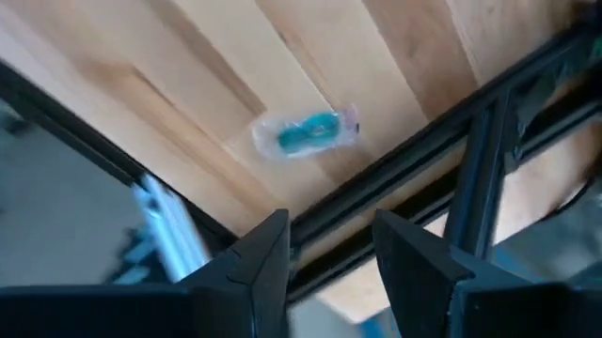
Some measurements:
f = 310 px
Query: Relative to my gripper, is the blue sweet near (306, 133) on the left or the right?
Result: left
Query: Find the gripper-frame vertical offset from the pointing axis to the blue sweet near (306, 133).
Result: up by 0.002 m
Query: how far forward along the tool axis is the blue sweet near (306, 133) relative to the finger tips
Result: roughly 0.118 m
